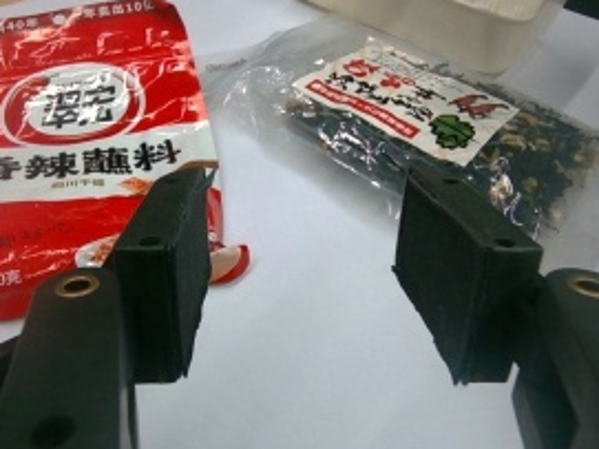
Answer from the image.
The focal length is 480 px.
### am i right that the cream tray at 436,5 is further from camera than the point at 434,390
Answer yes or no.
Yes.

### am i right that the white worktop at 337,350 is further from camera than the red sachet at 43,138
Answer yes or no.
No.

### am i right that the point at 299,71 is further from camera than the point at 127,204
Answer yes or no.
Yes.

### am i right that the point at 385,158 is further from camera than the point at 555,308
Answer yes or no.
Yes.

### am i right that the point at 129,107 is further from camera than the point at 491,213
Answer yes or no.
Yes.

